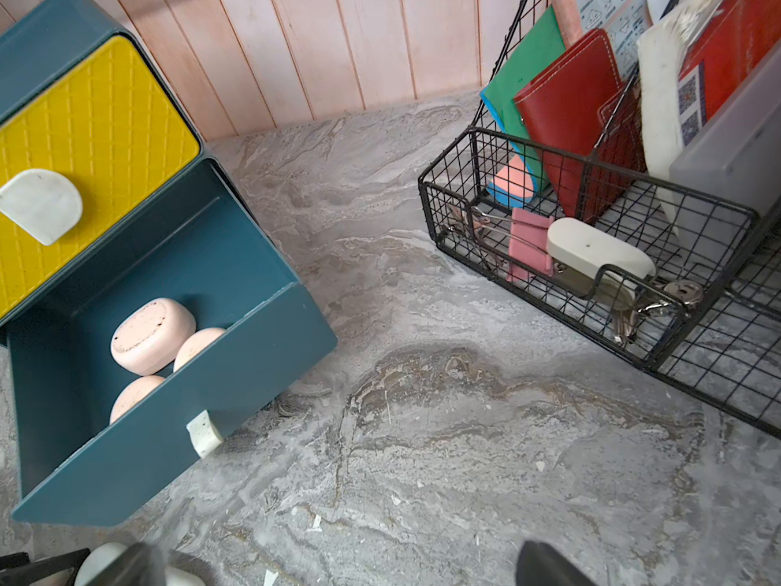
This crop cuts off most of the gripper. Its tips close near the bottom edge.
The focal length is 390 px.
**Question:** Is the drawer at (101, 128) left or right of the gripper, and by how much (mm)? A rough figure will do.
**Answer:** 139 mm left

**Question:** How much more must the gripper move forward for its fingers to be level with the drawer at (101, 128) (mm)? A rough figure will do.
**Answer:** 184 mm

